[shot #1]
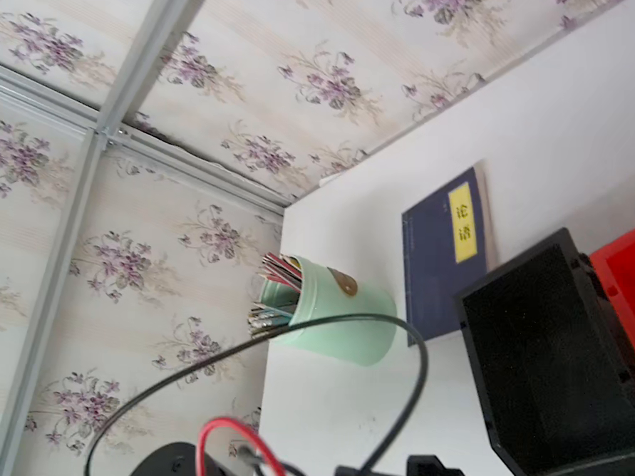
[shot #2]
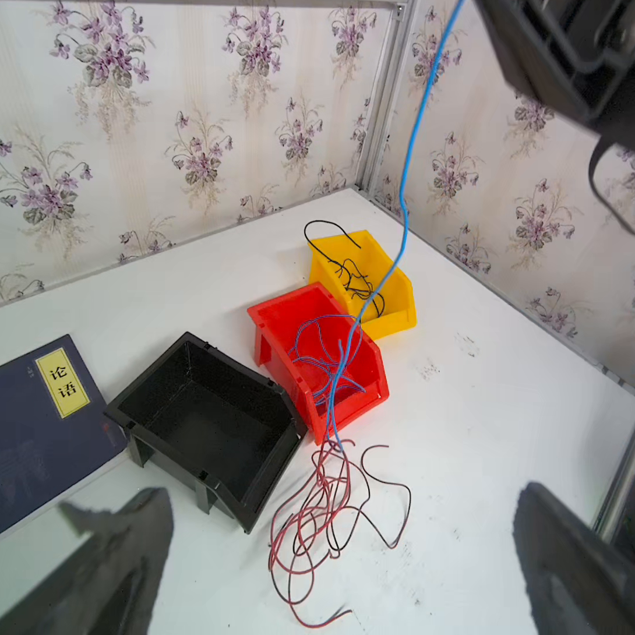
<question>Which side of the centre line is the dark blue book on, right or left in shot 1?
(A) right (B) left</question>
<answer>(A)</answer>
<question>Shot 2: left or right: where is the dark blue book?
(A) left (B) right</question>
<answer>(A)</answer>
